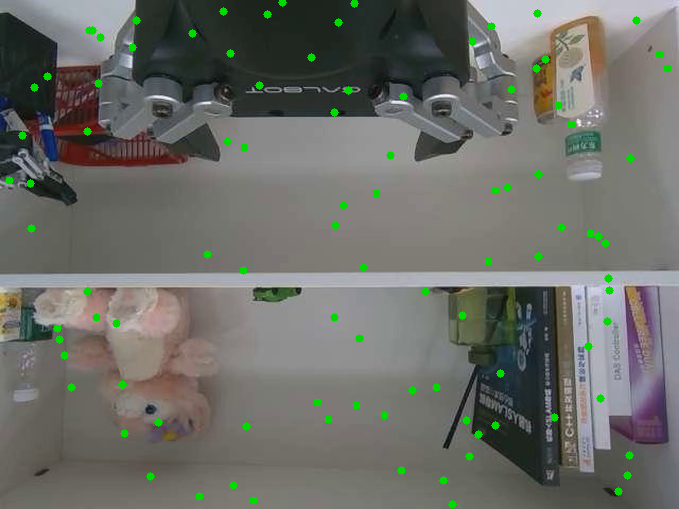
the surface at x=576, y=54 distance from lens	540mm
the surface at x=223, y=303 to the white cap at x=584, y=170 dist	622mm
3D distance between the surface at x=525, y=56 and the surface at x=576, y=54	107mm
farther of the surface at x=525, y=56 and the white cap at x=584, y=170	The surface at x=525, y=56
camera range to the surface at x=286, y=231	781mm
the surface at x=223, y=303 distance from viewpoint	781mm
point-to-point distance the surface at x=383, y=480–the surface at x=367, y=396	137mm
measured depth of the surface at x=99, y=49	610mm
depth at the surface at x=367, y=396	747mm
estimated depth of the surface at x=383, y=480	686mm
